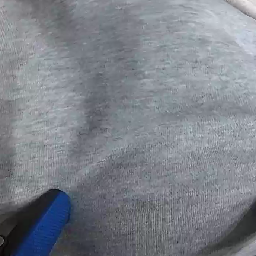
Q1. What depth does the camera see the point at (125, 244) at? [centimeters]
A1. About 9 centimetres from the camera.

Q2. How far away from the viewer does the point at (181, 75) sit? [centimeters]
A2. Looks like 10 centimetres.

Q3. Report the point-to-point distance between the point at (89, 159) and the point at (58, 50). [centimeters]
A3. Roughly 5 centimetres.

Q4. Camera-to-point at (212, 246) range? [centimeters]
A4. Roughly 9 centimetres from the viewpoint.

